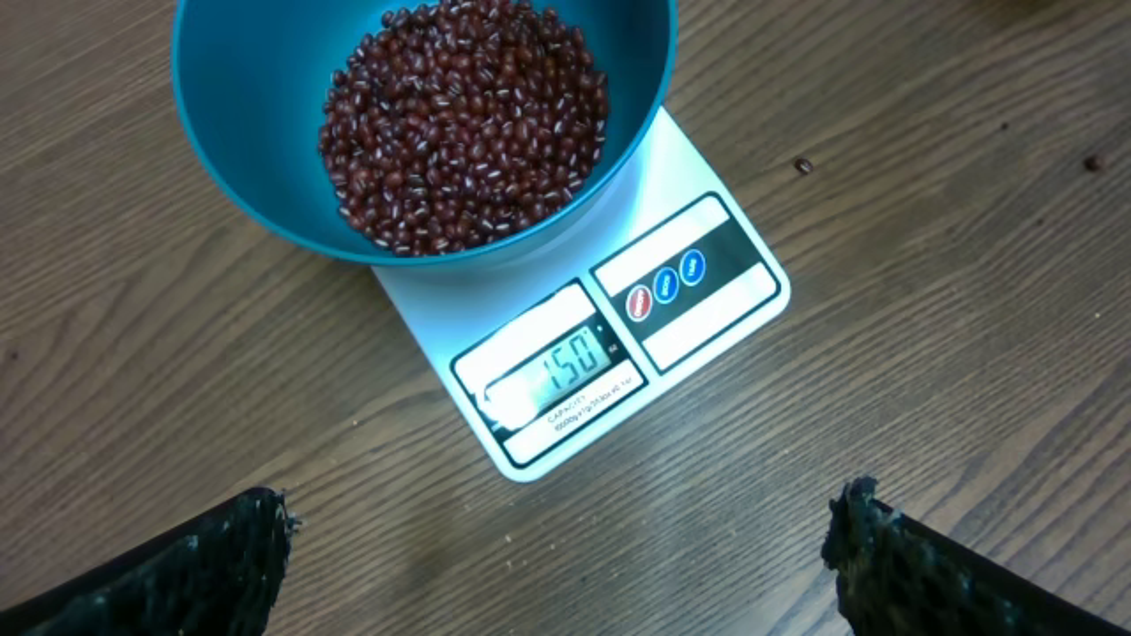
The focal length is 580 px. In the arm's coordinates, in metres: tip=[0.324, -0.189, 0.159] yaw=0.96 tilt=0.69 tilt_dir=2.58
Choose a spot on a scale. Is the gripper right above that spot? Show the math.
Scale: pixel (562, 334)
Where the gripper would land: (579, 480)
Error right in the image ≈ -0.007 m
Error up in the image ≈ 0.062 m
Image right, in the arm's axes = (cos(yaw), sin(yaw)) = (cos(0.96), sin(0.96)) = (0.574, 0.819)
Image up, in the arm's axes = (-sin(yaw), cos(yaw)) = (-0.819, 0.574)
Move = error right * image right + error up * image up = -0.007 * (0.574, 0.819) + 0.062 * (-0.819, 0.574) = (-0.055, 0.030) m
Goal = tip + move = (0.324, -0.189) + (-0.055, 0.030) = (0.269, -0.159) m
Distance to move = sqrt((-0.055)^2 + 0.030^2) = 0.063 m
Lined up (within 0.02 m)? 0.063 >= 0.02, so no
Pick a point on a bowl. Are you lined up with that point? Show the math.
Bowl: pixel (260, 50)
Where the gripper would land: (579, 480)
Error right in the image ≈ -0.120 m
Error up in the image ≈ 0.160 m
Image right, in the arm's axes = (cos(yaw), sin(yaw)) = (cos(0.96), sin(0.96)) = (0.574, 0.819)
Image up, in the arm's axes = (-sin(yaw), cos(yaw)) = (-0.819, 0.574)
Move = error right * image right + error up * image up = -0.120 * (0.574, 0.819) + 0.160 * (-0.819, 0.574) = (-0.200, -0.006) m
Goal = tip + move = (0.324, -0.189) + (-0.200, -0.006) = (0.124, -0.195) m
Distance to move = sqrt((-0.200)^2 + (-0.006)^2) = 0.200 m
Lined up (within 0.02 m)? 0.200 >= 0.02, so no
